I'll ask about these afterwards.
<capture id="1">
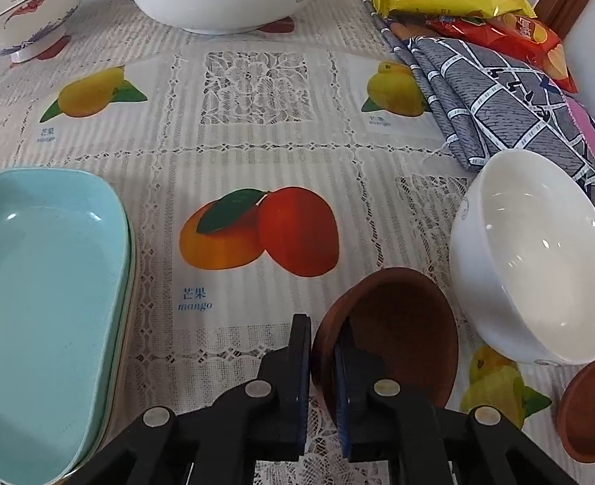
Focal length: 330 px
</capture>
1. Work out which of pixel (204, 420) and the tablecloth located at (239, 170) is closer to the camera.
pixel (204, 420)
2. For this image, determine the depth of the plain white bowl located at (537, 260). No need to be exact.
~17 centimetres
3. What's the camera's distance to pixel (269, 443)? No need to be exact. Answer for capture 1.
~7 centimetres
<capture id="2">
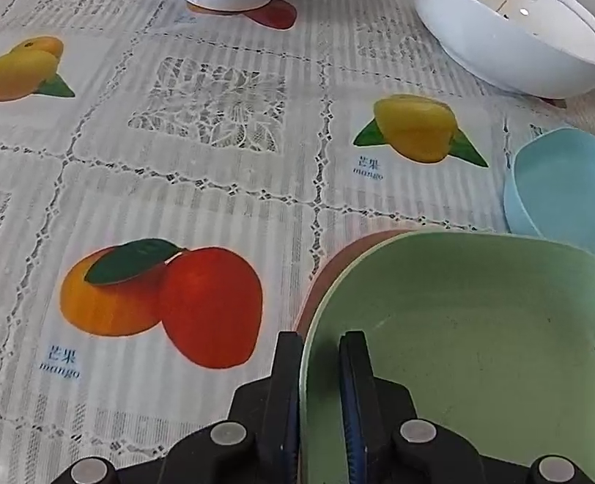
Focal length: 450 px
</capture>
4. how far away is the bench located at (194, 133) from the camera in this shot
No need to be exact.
~22 centimetres
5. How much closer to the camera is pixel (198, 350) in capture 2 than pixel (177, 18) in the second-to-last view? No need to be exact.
4 centimetres
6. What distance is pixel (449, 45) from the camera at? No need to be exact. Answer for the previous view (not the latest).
~21 centimetres
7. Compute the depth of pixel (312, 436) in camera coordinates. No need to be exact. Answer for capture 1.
~13 centimetres
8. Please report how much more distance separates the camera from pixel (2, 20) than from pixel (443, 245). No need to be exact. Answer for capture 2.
~11 centimetres
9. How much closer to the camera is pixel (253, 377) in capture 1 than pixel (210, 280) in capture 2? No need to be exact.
4 centimetres
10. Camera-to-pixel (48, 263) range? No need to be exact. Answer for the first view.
~13 centimetres
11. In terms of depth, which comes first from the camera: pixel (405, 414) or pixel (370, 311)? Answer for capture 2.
pixel (405, 414)
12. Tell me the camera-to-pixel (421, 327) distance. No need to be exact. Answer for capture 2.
~14 centimetres
